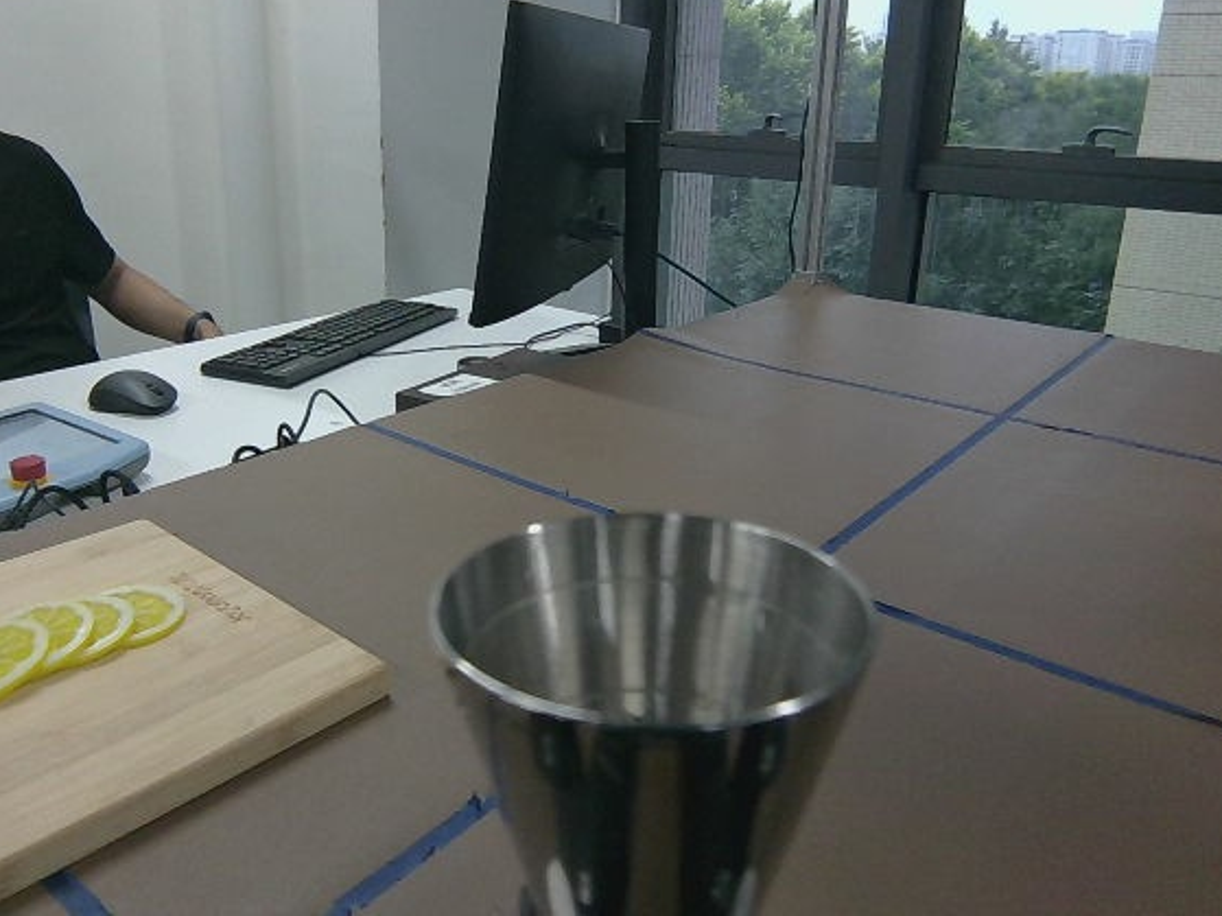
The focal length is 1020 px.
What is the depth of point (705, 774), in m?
0.094
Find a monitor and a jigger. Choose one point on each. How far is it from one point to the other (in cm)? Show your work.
Monitor: pixel (571, 68), depth ≈ 109.8 cm
Jigger: pixel (654, 676), depth ≈ 13.7 cm
Gap in the image plane ≈ 39.3 cm
Depth gap = 109.8 - 13.7 = 96.1 cm
Total distance = sqrt(gap in the image plane^2 + depth gap^2) = sqrt(39.3^2 + 96.1^2) = 103.8 cm
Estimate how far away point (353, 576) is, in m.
0.600
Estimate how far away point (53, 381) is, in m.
1.302
